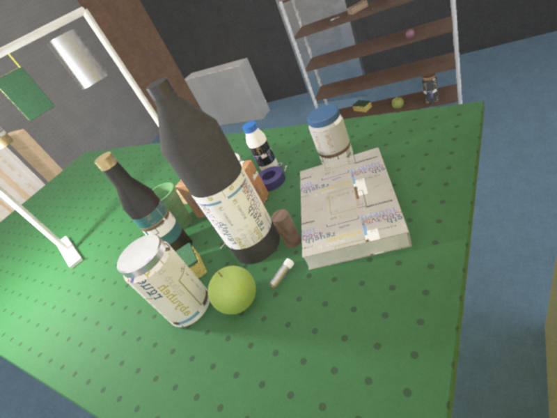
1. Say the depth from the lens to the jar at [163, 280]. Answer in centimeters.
Roughly 48 centimeters.
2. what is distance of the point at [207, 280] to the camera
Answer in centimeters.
Roughly 60 centimeters.
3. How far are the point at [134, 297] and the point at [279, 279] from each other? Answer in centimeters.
Roughly 30 centimeters.
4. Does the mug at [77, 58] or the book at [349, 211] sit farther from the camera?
The mug.
